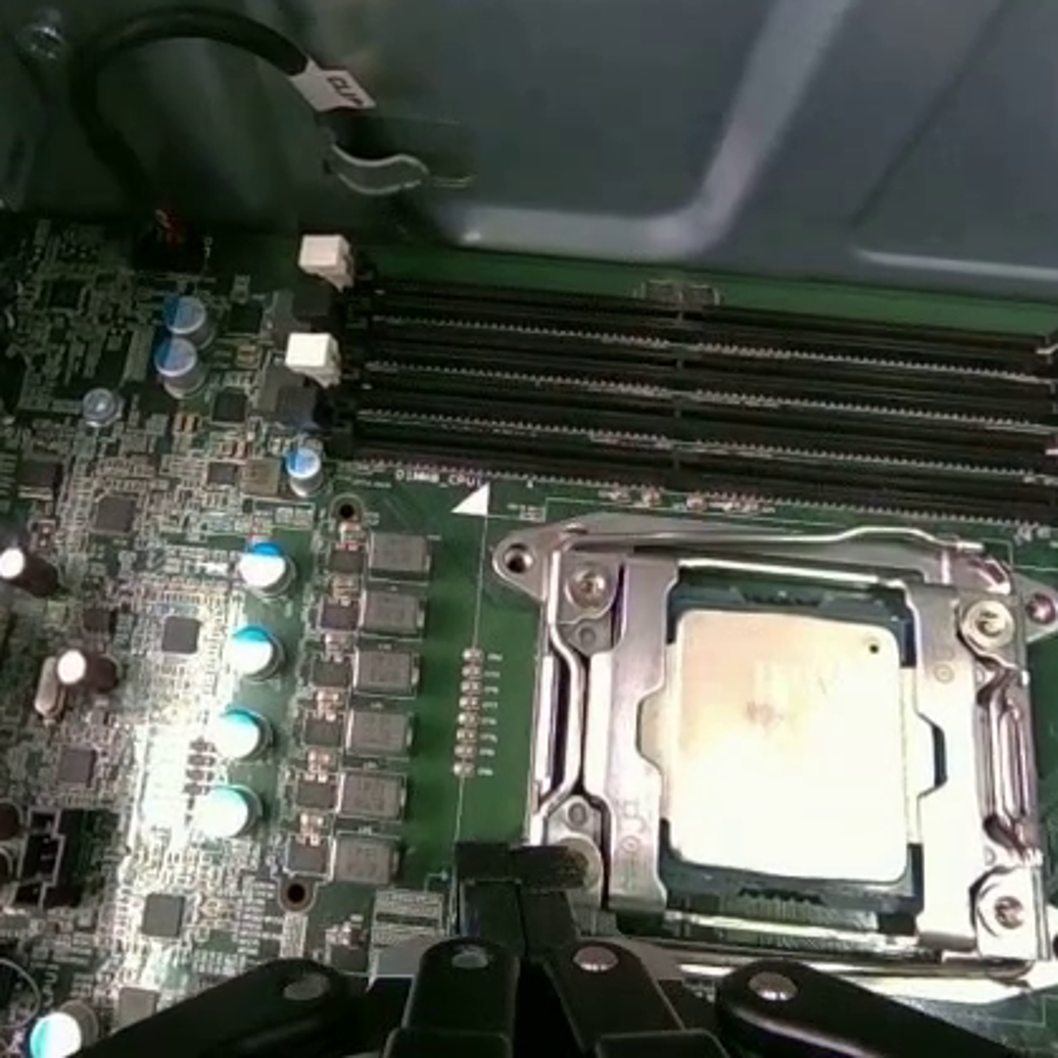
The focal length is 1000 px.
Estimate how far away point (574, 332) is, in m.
0.195
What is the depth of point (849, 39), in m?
0.142
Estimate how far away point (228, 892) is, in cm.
16.5
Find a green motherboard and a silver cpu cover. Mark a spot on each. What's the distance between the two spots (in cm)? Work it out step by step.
Green motherboard: at (145, 503), depth ≈ 18.6 cm
Silver cpu cover: at (824, 748), depth ≈ 16.4 cm
Difference across the image ≈ 12.5 cm
Depth difference = 18.6 - 16.4 = 2.2 cm
Straight-line distance = sqrt(difference across the image^2 + depth difference^2) = sqrt(12.5^2 + 2.2^2) = 12.7 cm
